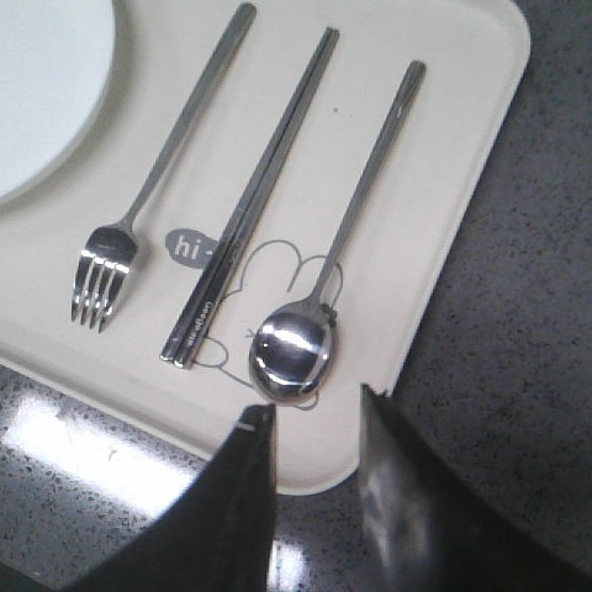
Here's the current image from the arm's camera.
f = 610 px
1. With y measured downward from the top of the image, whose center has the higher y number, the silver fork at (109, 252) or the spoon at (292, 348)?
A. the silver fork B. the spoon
B
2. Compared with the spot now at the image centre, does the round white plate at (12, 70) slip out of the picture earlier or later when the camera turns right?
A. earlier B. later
A
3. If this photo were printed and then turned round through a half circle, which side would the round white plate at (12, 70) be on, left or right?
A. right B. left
A
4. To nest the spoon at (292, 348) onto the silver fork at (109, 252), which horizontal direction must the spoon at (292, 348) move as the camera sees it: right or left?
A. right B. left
B
